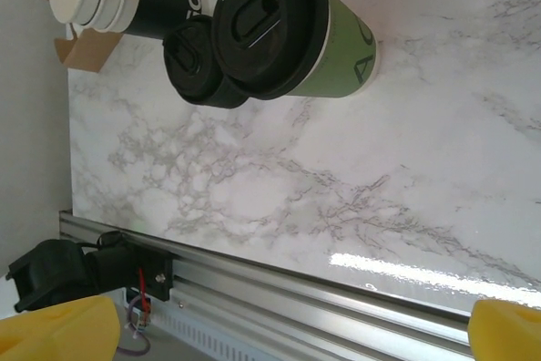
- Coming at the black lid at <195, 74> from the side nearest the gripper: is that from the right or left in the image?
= right
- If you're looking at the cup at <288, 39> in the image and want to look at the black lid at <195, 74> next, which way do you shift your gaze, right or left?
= left
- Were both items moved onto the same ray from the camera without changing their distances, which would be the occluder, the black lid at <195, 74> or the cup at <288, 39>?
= the cup
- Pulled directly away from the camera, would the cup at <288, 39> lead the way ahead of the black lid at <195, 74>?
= no
